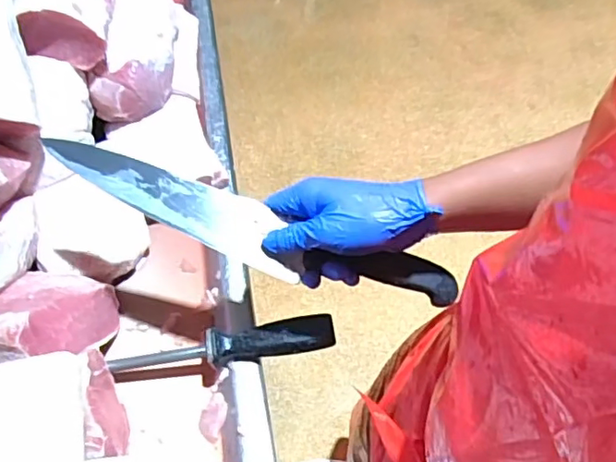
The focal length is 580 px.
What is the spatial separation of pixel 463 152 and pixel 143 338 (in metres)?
1.414

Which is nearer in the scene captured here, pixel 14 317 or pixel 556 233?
pixel 556 233

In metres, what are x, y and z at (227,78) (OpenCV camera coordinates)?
(-0.275, -0.522, 1.978)

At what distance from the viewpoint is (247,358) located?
560 mm

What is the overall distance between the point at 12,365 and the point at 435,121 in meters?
1.664

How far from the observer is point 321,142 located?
1807 mm

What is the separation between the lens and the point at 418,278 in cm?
49.0

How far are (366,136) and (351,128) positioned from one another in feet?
0.175

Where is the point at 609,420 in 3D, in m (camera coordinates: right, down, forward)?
(0.087, 0.055, 0.174)

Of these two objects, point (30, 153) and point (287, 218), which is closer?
point (287, 218)

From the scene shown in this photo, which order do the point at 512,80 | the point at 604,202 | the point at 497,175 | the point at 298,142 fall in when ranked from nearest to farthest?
the point at 604,202 → the point at 497,175 → the point at 298,142 → the point at 512,80

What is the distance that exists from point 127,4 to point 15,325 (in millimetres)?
389

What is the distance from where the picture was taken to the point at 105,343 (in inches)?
22.53

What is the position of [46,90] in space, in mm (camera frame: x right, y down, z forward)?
(-291, -157, 633)

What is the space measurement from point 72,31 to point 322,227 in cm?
38.4

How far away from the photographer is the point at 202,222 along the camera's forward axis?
49.2cm

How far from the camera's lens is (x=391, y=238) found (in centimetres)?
44.3

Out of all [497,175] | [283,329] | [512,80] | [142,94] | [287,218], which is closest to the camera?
[497,175]

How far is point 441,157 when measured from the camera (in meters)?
1.795

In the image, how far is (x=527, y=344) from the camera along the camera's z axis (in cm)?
22.5

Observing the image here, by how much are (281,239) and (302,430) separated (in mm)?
1013

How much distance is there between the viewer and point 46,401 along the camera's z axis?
39.9cm
